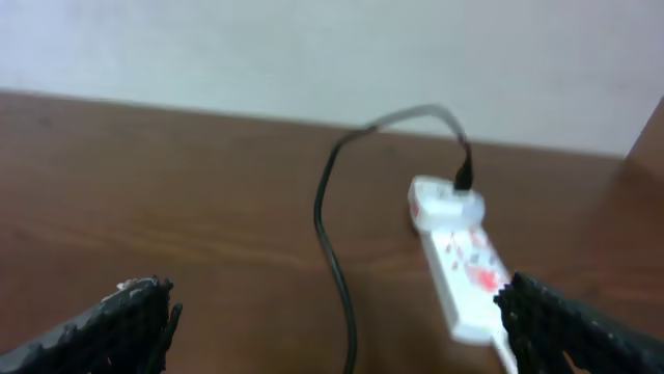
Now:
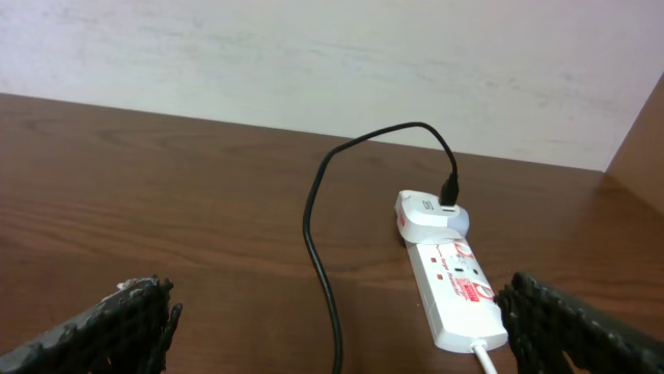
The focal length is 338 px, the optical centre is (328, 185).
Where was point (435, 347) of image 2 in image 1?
[451, 337]
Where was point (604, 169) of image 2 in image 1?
[625, 155]
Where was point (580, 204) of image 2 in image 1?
[600, 190]
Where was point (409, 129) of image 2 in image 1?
[419, 118]
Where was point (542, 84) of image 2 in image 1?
[558, 67]
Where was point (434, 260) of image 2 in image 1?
[449, 249]
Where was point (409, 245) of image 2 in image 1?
[423, 235]
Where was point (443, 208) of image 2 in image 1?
[457, 196]
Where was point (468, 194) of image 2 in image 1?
[484, 182]
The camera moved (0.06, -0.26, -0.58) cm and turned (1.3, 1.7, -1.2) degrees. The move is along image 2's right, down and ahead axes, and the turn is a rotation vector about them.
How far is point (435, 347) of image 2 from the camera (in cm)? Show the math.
In image 1: (451, 337)
Lens distortion: small
Without the rotation = (451, 337) rotated by (-1.3, -1.7, 1.2) degrees = (438, 347)
Disparity in x = 438 - 435 = 3 px, too small to triangulate
Depth by eye ~ 27.3 cm
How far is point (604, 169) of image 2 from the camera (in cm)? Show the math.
In image 1: (625, 155)
Lens distortion: small
Without the rotation = (625, 155) rotated by (-1.3, -1.7, 1.2) degrees = (608, 169)
Disparity in x = 608 - 604 = 4 px, too small to triangulate
Depth by eye ~ 65.1 cm
